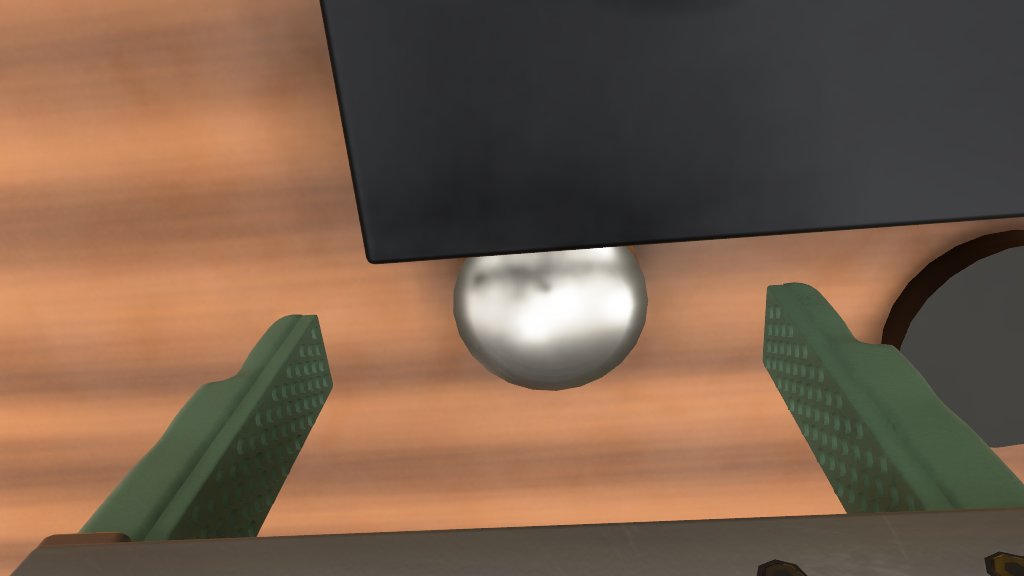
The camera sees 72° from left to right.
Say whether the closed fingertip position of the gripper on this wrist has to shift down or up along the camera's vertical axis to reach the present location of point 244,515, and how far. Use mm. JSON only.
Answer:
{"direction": "down", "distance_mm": 28}

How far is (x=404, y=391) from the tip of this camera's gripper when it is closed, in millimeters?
92

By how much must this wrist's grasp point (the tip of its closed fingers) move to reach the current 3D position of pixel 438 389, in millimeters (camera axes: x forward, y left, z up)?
(77, 32, -23)

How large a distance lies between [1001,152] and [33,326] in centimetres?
27.9

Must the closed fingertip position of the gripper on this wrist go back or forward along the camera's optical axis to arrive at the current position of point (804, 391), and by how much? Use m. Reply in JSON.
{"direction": "back", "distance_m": 0.031}

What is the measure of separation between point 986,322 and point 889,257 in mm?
33

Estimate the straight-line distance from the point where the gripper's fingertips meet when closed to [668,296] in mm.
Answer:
75

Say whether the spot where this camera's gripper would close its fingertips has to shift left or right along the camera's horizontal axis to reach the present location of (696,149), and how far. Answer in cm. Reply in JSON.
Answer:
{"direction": "right", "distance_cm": 3.2}

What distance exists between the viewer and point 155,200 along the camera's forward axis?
217mm

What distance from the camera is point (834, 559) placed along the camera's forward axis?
0.068 metres

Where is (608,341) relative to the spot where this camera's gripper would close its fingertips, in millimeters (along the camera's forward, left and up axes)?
(38, -21, -4)

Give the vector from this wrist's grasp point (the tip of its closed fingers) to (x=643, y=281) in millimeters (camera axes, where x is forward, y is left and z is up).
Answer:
(34, -30, 13)

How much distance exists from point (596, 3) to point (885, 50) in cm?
5.7

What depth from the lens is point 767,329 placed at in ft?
0.507

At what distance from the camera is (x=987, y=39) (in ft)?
0.444

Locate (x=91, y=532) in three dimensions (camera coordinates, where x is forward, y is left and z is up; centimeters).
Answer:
(10.0, 5.9, -3.5)

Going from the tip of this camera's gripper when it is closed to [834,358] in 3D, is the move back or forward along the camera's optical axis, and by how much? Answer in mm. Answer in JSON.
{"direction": "back", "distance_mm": 38}

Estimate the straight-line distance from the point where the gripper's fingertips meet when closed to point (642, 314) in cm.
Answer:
4.9

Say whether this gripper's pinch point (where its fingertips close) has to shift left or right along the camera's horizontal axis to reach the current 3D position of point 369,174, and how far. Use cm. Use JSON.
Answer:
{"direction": "left", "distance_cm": 3.7}

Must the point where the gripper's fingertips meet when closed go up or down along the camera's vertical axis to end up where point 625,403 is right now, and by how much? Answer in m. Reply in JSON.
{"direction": "down", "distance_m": 0.028}
